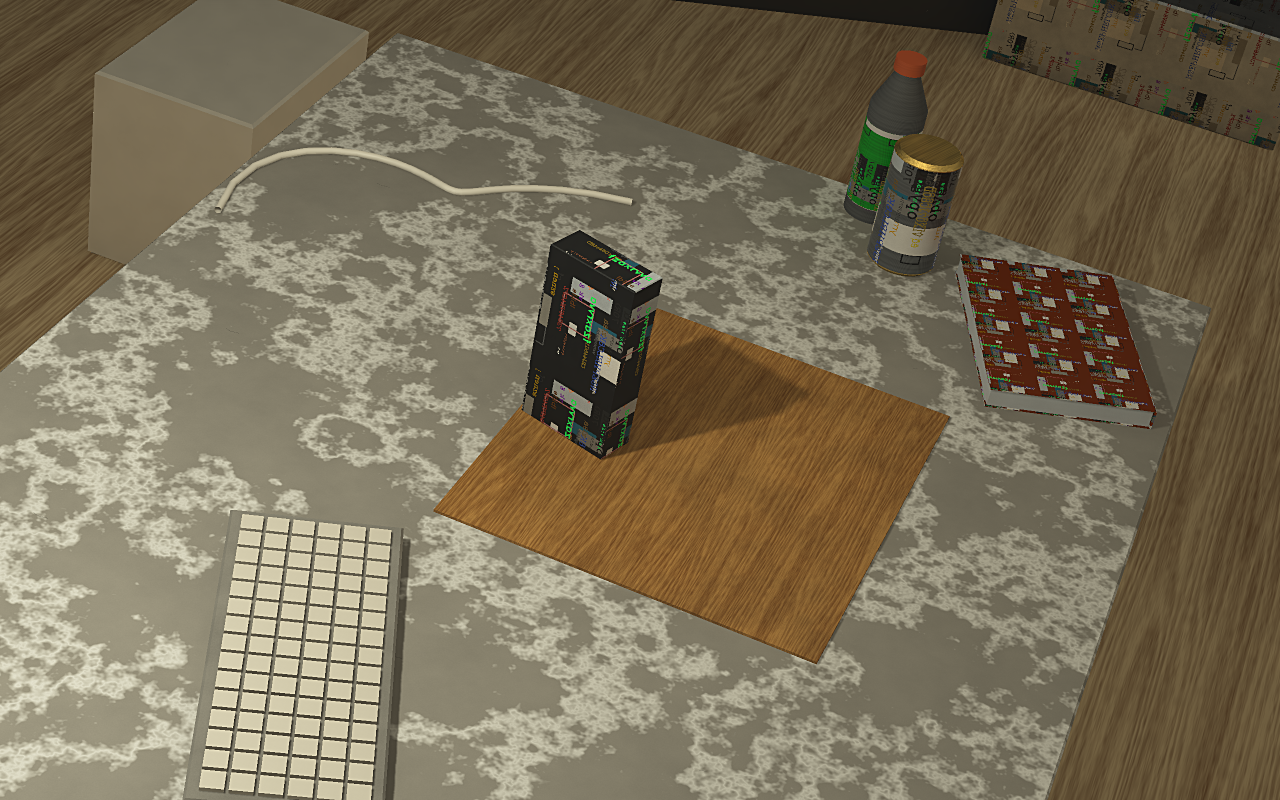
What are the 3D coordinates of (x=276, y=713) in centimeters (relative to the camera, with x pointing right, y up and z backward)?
(-24.5, -21.2, -157.4)

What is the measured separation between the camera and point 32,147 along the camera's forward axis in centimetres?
353.7

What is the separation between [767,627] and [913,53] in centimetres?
69.7

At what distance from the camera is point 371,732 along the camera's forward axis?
61.93 inches

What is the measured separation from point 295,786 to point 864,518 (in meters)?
0.57

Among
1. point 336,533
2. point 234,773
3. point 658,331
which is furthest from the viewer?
point 658,331

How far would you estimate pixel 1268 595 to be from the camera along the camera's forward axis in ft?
10.35

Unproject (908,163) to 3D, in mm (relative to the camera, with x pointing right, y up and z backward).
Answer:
(247, 217, -2142)

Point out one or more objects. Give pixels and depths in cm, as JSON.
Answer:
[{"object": "can", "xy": [915, 204], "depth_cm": 215.9}, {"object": "book", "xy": [1053, 342], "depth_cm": 212.0}]

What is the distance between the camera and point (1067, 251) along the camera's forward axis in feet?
12.54

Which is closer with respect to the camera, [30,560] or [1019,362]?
[30,560]

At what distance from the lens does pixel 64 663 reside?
160.0 cm

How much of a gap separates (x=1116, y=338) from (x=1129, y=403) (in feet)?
0.34

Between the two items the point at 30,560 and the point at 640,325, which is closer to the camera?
the point at 30,560

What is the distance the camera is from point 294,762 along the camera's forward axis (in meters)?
1.54

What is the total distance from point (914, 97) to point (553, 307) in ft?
1.73

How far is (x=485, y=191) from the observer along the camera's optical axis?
86.39 inches

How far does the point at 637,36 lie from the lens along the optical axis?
4.18m
